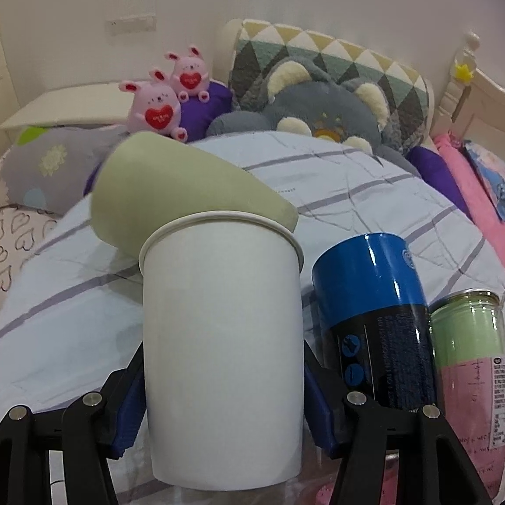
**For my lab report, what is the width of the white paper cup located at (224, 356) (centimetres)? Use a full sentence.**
The width of the white paper cup located at (224, 356) is 5.5 centimetres.

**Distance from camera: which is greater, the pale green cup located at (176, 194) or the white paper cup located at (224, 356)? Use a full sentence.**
Of the pale green cup located at (176, 194) and the white paper cup located at (224, 356), the one sitting further away is the pale green cup.

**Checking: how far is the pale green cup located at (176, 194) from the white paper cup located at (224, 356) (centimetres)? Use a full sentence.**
Measured in 3D, the distance from the pale green cup located at (176, 194) to the white paper cup located at (224, 356) is 8.0 centimetres.

